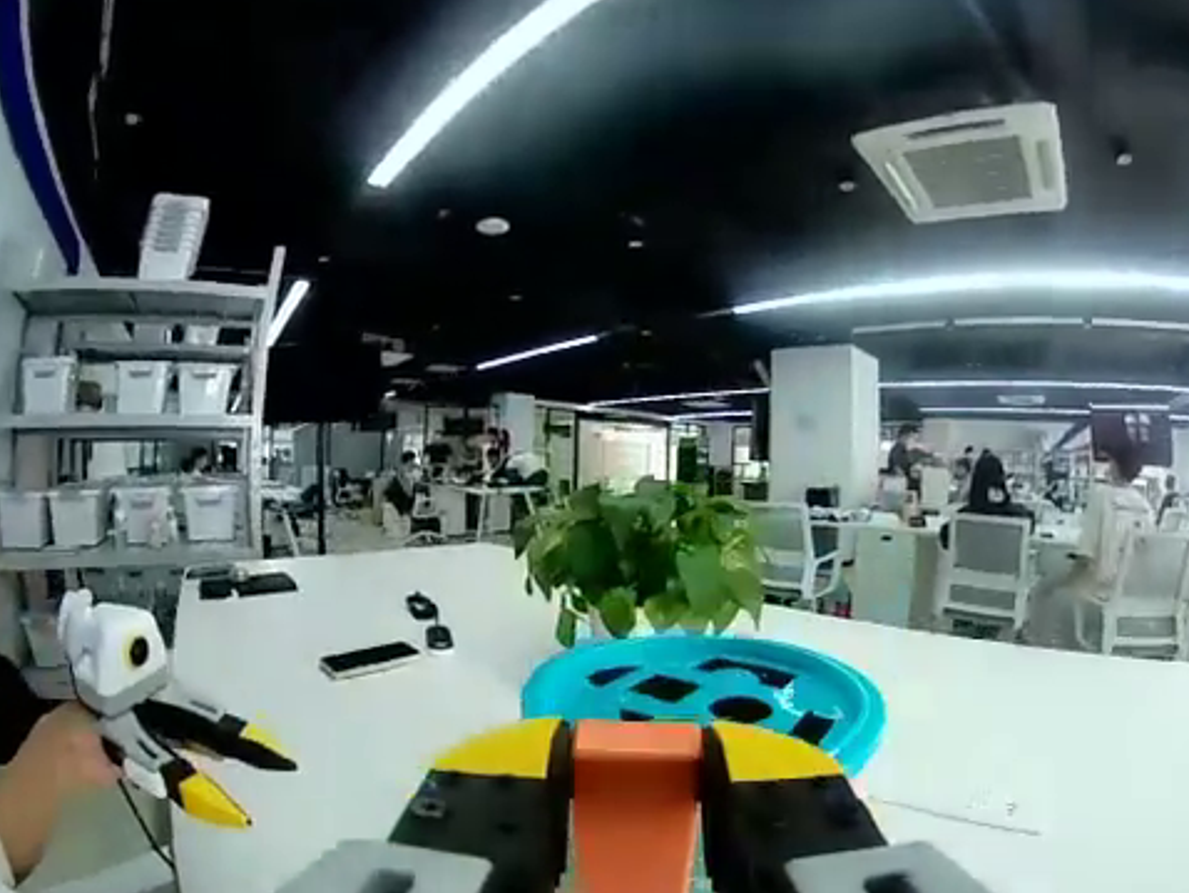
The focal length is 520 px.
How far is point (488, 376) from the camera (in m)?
6.30
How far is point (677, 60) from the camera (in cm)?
161.2
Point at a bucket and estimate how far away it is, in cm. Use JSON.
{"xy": [670, 677], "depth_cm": 31.0}
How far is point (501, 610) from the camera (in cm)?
111.7
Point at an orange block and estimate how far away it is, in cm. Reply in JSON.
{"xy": [633, 822], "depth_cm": 10.1}
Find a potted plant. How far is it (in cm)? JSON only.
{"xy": [660, 553], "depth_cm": 68.1}
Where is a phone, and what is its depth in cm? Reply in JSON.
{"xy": [351, 665], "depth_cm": 70.4}
